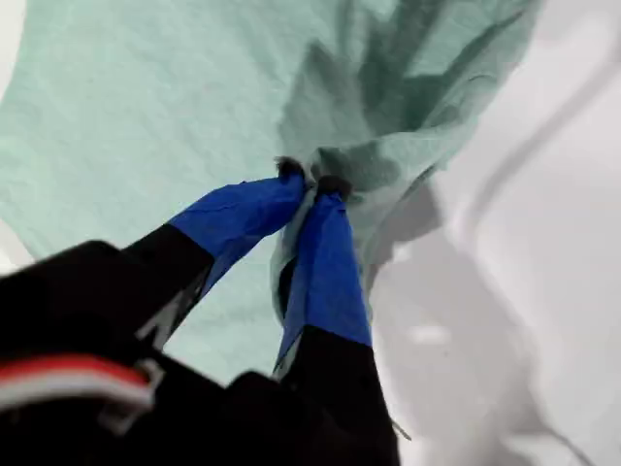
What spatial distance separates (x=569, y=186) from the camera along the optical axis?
199 mm

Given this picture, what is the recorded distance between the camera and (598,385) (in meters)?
0.22

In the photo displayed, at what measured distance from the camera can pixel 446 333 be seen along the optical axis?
0.823 ft

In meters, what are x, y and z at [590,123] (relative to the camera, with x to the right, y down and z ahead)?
(0.111, -0.043, 0.188)

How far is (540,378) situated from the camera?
0.23 metres

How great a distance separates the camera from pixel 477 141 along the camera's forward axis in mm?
208

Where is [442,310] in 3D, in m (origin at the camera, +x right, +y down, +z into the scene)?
(0.070, 0.040, 0.247)

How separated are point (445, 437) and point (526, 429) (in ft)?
0.15

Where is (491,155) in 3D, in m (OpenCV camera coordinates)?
(0.080, -0.034, 0.208)

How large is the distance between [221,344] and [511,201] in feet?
0.71

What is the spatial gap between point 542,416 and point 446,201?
0.398 ft

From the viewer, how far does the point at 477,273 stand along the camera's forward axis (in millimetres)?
230

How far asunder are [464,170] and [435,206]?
0.86 inches

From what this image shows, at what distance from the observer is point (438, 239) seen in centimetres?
23.3

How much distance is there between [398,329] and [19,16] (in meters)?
0.31

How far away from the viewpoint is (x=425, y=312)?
25.2cm

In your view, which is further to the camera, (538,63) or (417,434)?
(417,434)

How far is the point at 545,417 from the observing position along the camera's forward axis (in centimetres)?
24.1

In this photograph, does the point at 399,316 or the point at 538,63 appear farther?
the point at 399,316
